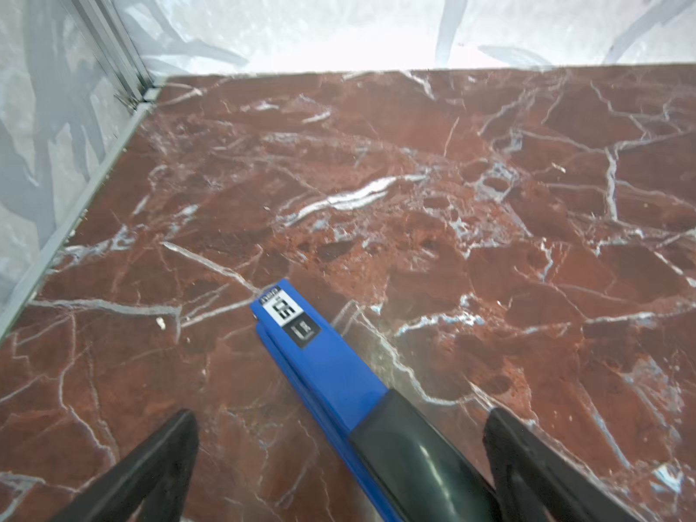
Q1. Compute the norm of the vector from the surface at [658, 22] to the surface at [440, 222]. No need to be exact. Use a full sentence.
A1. The real-world distance between the surface at [658, 22] and the surface at [440, 222] is approximately 0.38 m.

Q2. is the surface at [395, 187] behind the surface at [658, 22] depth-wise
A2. nope

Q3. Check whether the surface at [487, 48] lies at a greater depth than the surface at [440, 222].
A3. yep

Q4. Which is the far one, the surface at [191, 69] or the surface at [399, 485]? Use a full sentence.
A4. Of the surface at [191, 69] and the surface at [399, 485], the more remote from the camera is the surface at [191, 69].

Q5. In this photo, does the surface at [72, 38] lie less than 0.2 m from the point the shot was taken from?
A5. nope

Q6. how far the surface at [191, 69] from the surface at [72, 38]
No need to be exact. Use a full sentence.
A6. Taking depth into account, the surface at [191, 69] and the surface at [72, 38] are 0.11 m apart.

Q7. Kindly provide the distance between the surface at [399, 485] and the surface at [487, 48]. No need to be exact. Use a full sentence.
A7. distance from the surface at [399, 485] to the surface at [487, 48] is roughly 0.43 m

